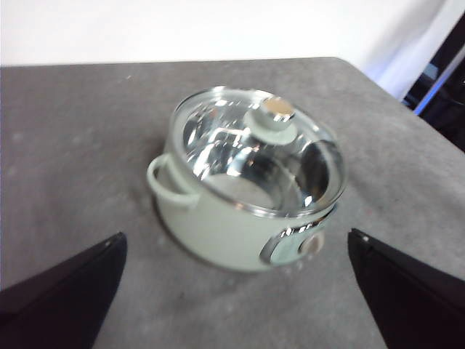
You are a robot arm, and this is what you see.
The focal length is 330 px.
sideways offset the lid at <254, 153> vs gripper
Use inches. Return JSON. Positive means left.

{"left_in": -1.0}

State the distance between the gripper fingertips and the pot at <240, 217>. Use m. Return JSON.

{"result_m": 0.223}

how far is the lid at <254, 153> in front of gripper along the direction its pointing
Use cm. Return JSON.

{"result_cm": 38.5}

